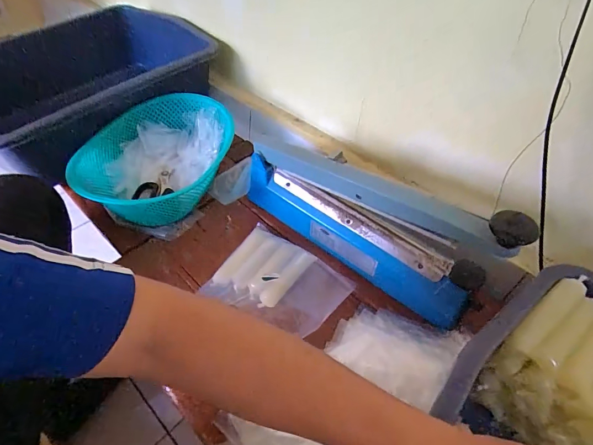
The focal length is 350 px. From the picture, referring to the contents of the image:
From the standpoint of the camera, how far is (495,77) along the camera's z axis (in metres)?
0.44

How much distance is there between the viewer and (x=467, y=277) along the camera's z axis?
45.8cm

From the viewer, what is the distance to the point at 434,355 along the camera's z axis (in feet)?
1.43

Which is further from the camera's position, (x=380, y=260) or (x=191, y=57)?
(x=191, y=57)

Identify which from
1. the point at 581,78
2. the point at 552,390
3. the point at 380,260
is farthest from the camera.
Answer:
the point at 380,260

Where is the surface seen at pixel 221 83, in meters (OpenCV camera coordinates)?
(-0.175, -0.323, 0.821)

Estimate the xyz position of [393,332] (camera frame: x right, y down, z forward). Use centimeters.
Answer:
(13.2, 14.8, 47.9)

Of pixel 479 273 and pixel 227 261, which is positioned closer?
pixel 479 273

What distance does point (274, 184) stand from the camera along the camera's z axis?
589mm

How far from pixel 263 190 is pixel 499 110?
0.36 meters

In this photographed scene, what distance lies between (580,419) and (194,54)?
85.5 centimetres

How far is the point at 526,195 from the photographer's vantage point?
51.0cm

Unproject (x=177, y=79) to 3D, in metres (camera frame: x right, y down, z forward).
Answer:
(-0.277, -0.333, 0.824)

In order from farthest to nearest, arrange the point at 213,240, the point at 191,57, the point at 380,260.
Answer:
the point at 191,57 > the point at 213,240 > the point at 380,260

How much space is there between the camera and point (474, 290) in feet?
1.51

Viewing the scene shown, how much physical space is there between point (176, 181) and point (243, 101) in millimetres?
281

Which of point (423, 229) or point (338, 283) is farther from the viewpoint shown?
point (338, 283)

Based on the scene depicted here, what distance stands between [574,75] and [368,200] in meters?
0.26

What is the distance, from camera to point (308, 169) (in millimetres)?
538

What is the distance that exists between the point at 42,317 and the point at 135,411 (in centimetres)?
55.6

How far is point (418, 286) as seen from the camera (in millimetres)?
493

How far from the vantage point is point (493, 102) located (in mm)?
449

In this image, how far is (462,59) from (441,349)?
0.41m
